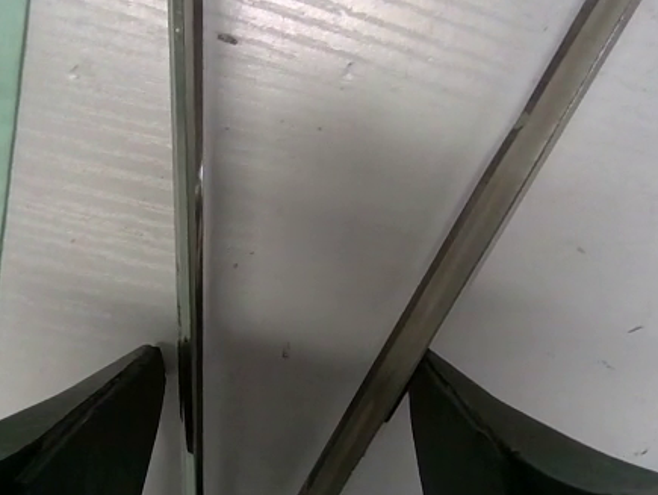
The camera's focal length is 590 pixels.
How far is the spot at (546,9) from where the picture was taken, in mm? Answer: Looks like 132 mm.
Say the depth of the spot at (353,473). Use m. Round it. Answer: Approximately 0.16 m.
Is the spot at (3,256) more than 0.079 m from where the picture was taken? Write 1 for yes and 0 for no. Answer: 1
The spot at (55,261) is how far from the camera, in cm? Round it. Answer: Around 14 cm.
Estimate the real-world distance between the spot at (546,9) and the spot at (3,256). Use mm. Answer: Around 135 mm.
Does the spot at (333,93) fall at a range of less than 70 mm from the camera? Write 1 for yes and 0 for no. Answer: 0
